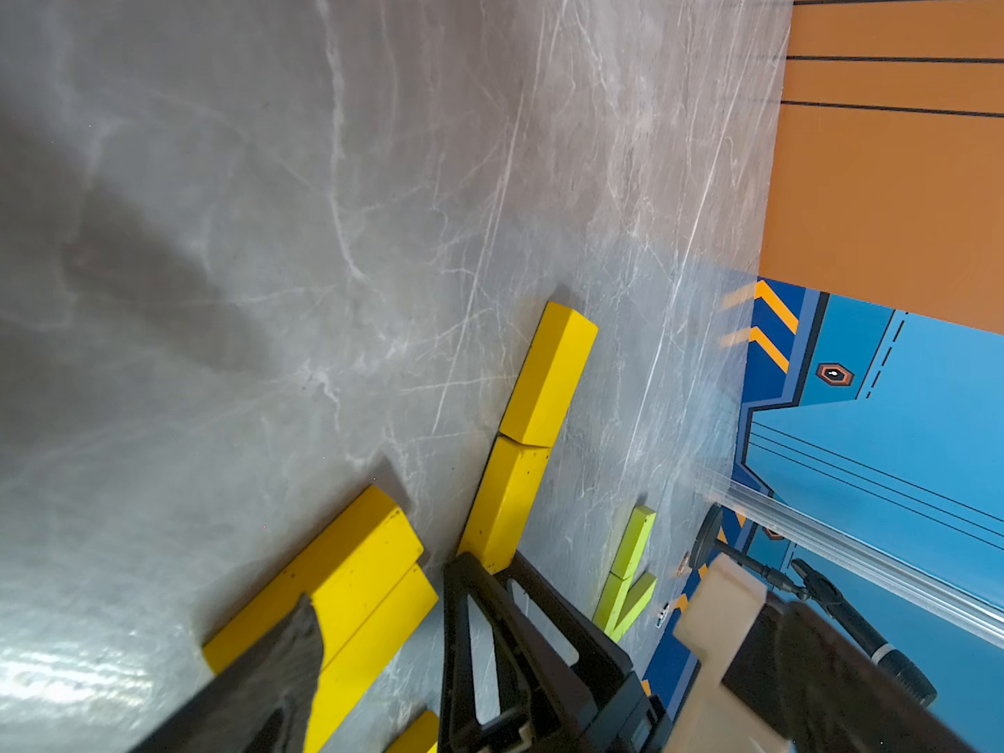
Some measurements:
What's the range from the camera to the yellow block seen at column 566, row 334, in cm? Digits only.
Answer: 20.8
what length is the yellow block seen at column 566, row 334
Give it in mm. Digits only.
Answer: 60
